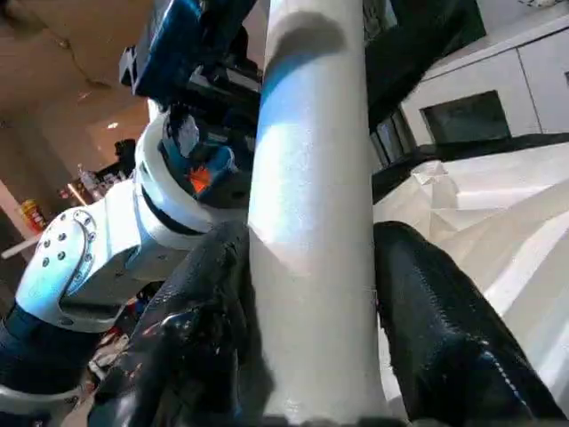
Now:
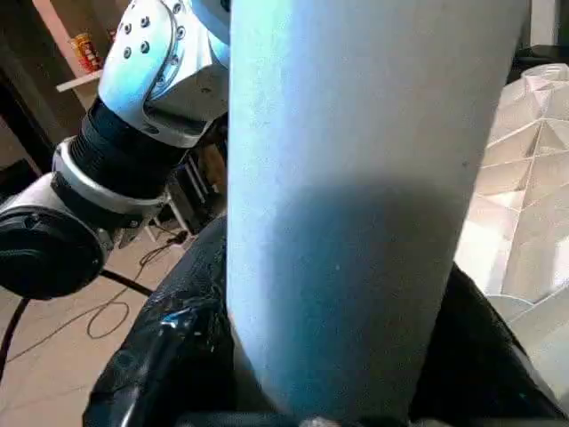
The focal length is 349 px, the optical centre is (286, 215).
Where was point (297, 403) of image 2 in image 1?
out of view
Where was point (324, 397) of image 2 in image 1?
out of view
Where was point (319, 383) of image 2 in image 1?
out of view
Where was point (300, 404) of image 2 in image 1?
out of view
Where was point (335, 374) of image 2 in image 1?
out of view
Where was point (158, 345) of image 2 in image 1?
on the gripper
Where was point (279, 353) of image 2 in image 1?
out of view
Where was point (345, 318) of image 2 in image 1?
out of view
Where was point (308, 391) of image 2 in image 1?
out of view
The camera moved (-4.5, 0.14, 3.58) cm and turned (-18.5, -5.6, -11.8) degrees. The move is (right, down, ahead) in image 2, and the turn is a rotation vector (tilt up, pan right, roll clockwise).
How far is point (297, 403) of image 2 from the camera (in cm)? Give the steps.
Same point in image 1: out of view, so can't triangulate
Estimated depth ≈ 6.9 cm
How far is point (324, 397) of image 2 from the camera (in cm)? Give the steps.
Same point in image 1: out of view, so can't triangulate
Estimated depth ≈ 6.8 cm
